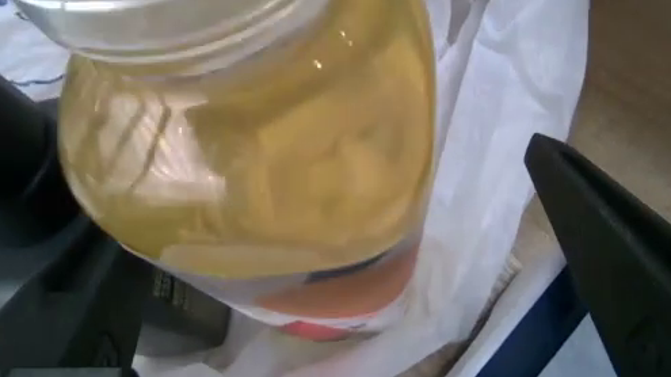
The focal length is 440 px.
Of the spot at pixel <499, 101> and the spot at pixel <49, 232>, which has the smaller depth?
The spot at pixel <49, 232>
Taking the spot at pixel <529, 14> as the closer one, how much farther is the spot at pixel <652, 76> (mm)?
53 mm
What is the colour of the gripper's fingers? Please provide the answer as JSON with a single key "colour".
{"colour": "black"}
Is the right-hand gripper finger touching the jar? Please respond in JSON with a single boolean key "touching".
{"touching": false}
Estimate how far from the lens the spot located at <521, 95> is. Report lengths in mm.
177 mm
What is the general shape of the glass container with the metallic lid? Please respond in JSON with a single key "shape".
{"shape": "cylindrical"}
